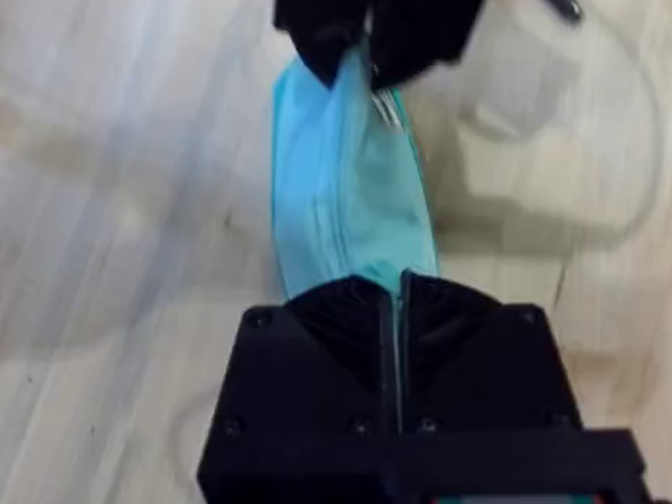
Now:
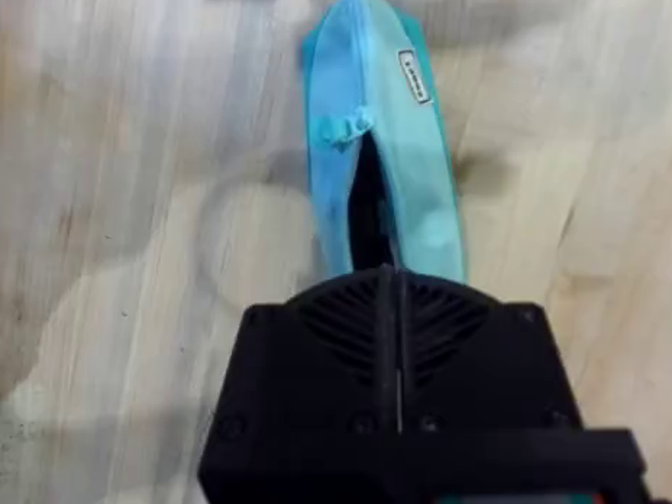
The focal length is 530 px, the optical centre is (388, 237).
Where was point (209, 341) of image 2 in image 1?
[128, 419]
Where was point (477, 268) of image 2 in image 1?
hidden
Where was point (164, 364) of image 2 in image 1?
[67, 448]
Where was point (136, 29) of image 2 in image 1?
[107, 69]
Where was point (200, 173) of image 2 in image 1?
[149, 214]
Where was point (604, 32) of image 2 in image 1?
[580, 93]
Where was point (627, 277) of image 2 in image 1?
[634, 355]
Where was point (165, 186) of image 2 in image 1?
[108, 227]
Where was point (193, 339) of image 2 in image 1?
[109, 416]
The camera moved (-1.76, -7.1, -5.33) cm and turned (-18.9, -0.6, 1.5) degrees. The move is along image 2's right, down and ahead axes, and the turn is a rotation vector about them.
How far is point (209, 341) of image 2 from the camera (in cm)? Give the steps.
In image 1: (128, 419)
Lens distortion: small
With the camera's turn undone = (128, 419) rotated by (18.9, 0.6, -1.5) degrees = (151, 243)
Disparity in y = 243 - 341 = -98 px
Pixels from centre = 243 - 237 = 6 px
Depth = (focal length * move down - pixels from centre * move ahead) / disparity = (530 * (-7.1) - 6 * (-5.33)) / (-98) = (-3763 - (-31.98)) / (-98) = -3731.02 / (-98) = 38.1 cm
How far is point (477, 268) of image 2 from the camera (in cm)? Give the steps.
In image 1: hidden, so can't triangulate
Estimated depth ≈ 38.3 cm
